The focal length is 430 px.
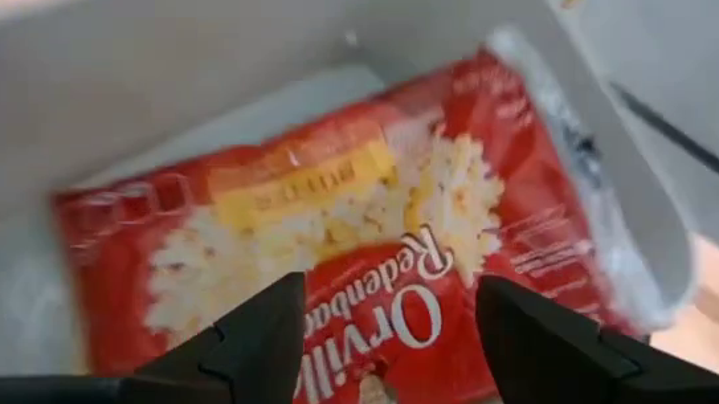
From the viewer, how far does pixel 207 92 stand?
148 mm

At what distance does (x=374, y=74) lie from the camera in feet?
0.636

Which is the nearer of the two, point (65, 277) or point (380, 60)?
point (65, 277)

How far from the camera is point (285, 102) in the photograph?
0.177 m

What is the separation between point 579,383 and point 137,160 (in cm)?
14.8

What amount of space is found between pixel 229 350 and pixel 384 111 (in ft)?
0.316

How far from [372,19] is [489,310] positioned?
0.132 m

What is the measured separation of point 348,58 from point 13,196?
0.444ft

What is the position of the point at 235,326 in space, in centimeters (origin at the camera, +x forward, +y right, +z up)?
(7.3, -2.2, -2.1)

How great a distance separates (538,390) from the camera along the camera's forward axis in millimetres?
77

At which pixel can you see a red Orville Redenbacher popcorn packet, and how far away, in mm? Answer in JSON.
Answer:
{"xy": [359, 266], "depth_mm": 127}

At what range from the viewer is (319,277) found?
0.414ft

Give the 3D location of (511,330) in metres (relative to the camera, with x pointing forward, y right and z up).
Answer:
(0.086, 0.031, -0.026)

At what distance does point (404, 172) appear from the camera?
0.134m

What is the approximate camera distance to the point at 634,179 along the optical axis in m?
0.135

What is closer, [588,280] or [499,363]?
[499,363]

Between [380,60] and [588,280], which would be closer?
[588,280]

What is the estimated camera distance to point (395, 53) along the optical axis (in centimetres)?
18.5

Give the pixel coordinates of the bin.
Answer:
[82,82]
